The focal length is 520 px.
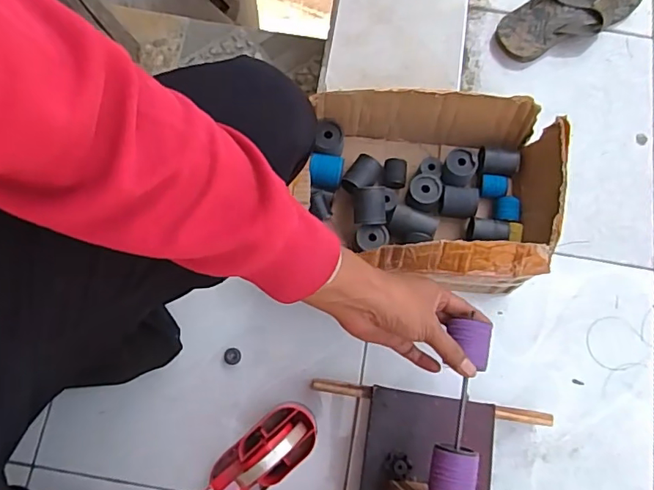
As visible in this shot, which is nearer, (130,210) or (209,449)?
(130,210)

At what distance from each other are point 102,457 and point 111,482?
0.033 meters

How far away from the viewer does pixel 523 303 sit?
732mm

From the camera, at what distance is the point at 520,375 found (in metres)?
0.706

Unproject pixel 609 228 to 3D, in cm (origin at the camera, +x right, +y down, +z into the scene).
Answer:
(41.8, -2.4, 76.6)

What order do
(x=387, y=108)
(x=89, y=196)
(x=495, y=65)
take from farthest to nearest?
(x=495, y=65) > (x=387, y=108) > (x=89, y=196)

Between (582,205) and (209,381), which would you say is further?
(582,205)

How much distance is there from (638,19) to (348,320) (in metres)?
0.772

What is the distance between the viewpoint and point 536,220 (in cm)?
69.5

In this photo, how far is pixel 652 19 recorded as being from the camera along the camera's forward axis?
2.845 ft

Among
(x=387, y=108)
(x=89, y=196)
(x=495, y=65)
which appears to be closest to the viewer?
(x=89, y=196)

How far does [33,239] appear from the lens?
0.444 meters

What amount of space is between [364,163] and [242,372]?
0.334m

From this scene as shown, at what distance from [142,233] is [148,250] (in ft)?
0.051

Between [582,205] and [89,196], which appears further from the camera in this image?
[582,205]

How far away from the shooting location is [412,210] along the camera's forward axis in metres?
0.719

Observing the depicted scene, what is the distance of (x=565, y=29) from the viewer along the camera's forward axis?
2.715 feet

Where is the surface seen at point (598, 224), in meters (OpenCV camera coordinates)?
(0.403, -0.031, 0.767)

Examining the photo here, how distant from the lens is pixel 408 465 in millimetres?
602

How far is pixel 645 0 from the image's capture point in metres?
0.867

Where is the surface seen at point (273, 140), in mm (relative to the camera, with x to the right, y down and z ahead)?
(-50, -97, 482)

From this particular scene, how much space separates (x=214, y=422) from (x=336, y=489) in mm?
182

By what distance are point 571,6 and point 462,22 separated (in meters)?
0.204
